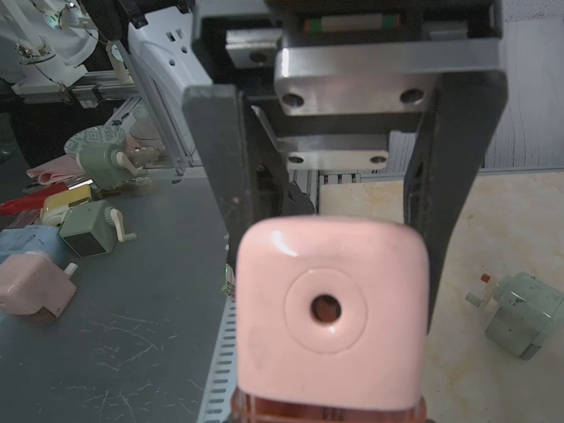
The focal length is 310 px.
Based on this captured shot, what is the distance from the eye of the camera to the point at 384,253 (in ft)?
0.26

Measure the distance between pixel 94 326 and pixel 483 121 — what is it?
0.53 m

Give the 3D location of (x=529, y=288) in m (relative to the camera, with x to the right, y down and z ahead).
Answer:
(0.273, 0.078, 0.292)

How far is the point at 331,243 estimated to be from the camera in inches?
3.23

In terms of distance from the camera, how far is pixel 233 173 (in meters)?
0.11

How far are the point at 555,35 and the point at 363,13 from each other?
61.6cm

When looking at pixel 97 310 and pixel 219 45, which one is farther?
pixel 97 310

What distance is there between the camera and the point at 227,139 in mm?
110

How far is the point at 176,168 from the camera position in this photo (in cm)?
69.3

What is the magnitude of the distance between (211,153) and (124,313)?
1.444 ft

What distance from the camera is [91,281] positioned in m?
0.53

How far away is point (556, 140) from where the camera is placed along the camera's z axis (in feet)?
1.83

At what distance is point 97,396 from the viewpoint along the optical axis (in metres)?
0.39

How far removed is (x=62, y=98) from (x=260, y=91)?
116.1 centimetres

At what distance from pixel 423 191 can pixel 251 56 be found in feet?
0.24

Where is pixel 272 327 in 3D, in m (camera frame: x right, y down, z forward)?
(-0.002, 0.031, 0.084)

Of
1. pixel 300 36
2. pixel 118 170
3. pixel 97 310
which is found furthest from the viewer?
pixel 118 170

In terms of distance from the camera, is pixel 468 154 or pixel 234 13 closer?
pixel 468 154

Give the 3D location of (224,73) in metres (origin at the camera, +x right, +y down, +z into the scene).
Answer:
(-0.019, -0.045, 0.122)

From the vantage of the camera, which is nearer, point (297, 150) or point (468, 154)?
point (468, 154)

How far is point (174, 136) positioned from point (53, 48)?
0.64m

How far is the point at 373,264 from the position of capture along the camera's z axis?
78 mm

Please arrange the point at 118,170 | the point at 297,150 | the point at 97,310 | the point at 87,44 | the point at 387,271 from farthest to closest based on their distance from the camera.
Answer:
the point at 87,44
the point at 118,170
the point at 97,310
the point at 297,150
the point at 387,271
